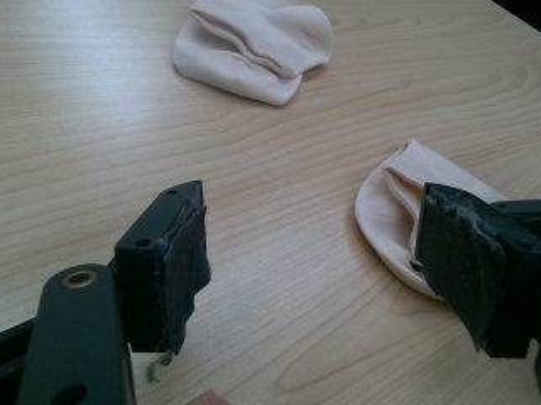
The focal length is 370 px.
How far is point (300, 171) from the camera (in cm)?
18.8
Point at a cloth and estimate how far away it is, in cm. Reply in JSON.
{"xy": [249, 44], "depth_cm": 22.5}
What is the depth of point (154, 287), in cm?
7.0
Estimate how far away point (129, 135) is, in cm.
17.2
